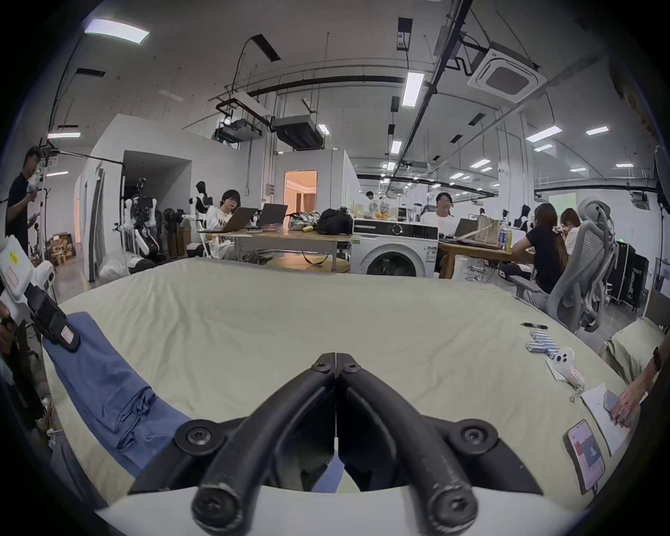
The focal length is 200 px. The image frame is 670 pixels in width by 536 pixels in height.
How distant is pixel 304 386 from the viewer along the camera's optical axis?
0.249 ft

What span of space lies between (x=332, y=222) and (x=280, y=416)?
122.5cm

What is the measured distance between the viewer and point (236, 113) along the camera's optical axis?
12.879 feet

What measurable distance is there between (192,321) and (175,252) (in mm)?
4620

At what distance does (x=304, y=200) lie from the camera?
6.59 metres

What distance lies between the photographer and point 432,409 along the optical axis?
9.29 inches

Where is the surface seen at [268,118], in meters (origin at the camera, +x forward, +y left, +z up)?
(4.701, 2.017, 4.556)

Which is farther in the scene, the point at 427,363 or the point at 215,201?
the point at 215,201

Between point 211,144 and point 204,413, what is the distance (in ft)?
19.93

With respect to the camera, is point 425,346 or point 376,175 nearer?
point 425,346

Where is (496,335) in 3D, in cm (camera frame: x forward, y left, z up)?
(41.4, -45.5, -19.0)

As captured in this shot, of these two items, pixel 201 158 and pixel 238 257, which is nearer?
pixel 238 257

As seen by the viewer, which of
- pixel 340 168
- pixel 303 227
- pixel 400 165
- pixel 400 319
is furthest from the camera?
pixel 400 165

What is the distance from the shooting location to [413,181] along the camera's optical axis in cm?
712.5

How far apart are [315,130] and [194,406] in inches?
245.18

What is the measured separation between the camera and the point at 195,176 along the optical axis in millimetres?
3795

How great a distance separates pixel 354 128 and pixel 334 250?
25.826 ft

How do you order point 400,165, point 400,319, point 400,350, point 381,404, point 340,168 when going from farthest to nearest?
1. point 400,165
2. point 340,168
3. point 400,319
4. point 400,350
5. point 381,404

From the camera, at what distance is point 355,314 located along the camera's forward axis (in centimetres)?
56.7

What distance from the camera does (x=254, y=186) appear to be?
18.109 feet

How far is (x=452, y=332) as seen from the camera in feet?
1.49

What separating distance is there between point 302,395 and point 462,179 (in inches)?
366.82

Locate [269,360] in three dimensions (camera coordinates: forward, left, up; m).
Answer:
(0.347, 0.126, -0.179)
